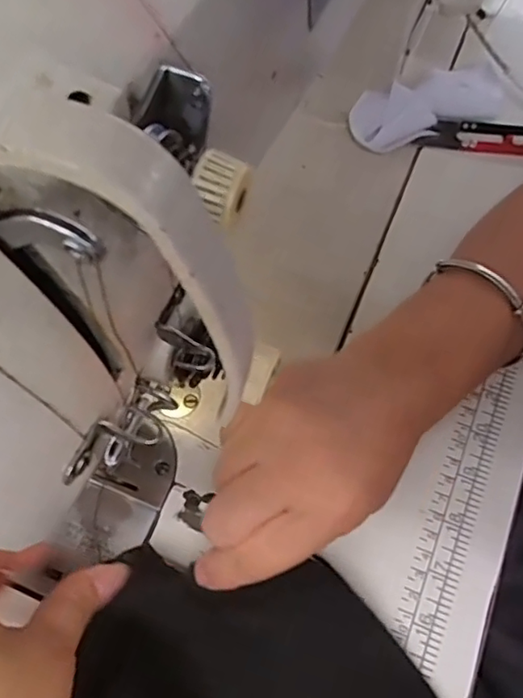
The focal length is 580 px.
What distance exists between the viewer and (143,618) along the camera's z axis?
261 mm

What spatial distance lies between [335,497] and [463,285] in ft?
0.43

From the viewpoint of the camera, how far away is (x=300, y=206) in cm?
37.2

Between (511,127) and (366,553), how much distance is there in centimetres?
29.4

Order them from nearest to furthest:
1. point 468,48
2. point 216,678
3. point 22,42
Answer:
point 22,42 < point 216,678 < point 468,48

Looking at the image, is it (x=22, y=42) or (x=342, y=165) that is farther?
(x=342, y=165)

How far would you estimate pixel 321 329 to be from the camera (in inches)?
13.39

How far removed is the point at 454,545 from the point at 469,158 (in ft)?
0.82

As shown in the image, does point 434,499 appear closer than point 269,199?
Yes

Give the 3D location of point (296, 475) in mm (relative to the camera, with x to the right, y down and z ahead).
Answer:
(14, 49, 225)

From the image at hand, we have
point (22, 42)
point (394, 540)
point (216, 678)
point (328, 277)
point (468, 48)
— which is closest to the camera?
point (22, 42)

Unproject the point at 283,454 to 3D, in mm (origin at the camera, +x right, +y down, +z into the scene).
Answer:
(9, 42, 229)

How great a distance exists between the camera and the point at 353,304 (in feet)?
1.15

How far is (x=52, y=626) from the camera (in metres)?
0.22

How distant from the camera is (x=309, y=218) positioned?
0.37m

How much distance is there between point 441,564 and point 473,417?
0.260ft

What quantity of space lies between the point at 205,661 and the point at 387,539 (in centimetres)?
10.4

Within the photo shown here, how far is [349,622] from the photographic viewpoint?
276 millimetres

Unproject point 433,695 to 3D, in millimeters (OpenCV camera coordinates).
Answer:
(78, 158, 263)

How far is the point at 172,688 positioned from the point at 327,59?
1.128 feet

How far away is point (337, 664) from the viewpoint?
10.59 inches

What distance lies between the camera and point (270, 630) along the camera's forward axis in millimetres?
273
